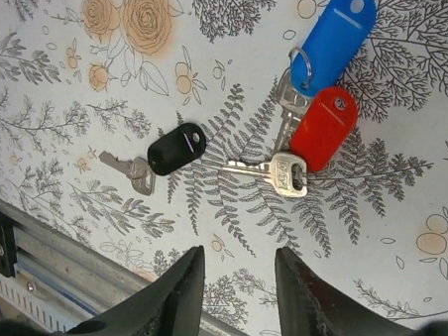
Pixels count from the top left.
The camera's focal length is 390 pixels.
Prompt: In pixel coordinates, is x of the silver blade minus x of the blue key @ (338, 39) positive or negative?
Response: negative

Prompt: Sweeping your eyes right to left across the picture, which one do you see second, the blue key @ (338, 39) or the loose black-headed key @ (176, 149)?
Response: the loose black-headed key

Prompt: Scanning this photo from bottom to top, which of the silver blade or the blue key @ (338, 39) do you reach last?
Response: the blue key

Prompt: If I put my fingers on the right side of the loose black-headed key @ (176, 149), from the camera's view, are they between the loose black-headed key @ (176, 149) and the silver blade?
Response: yes

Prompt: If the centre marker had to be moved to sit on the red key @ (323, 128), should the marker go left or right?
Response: right

